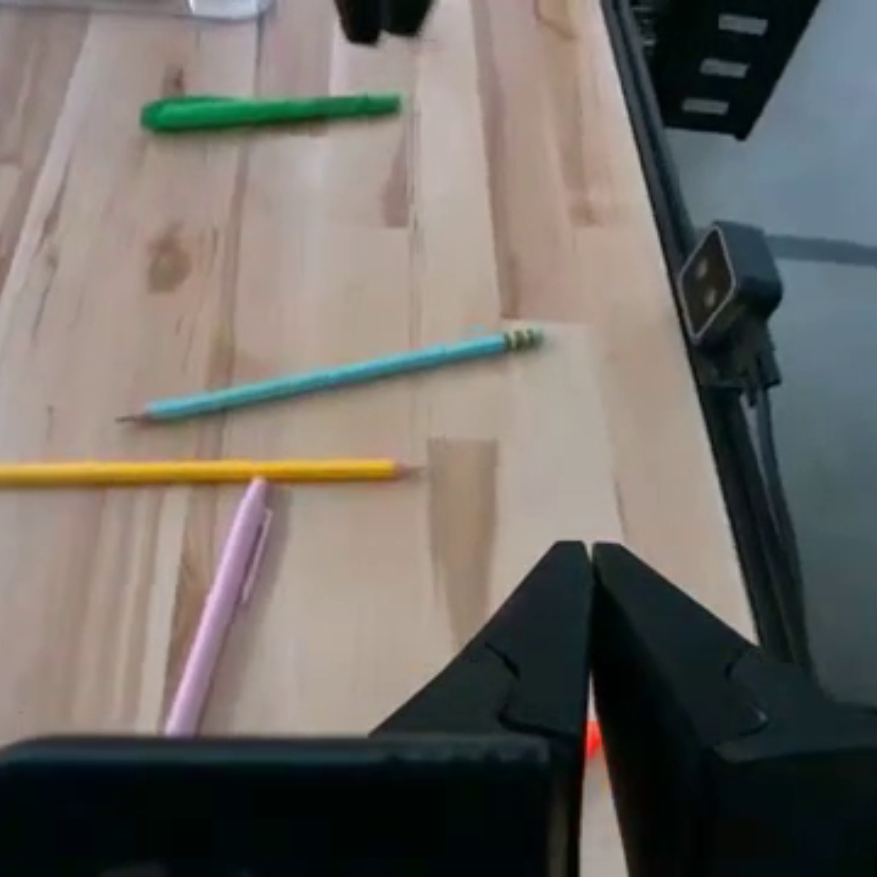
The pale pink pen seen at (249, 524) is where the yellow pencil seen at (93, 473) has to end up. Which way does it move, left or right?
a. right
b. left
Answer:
a
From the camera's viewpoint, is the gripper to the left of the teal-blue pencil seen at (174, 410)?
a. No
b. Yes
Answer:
a
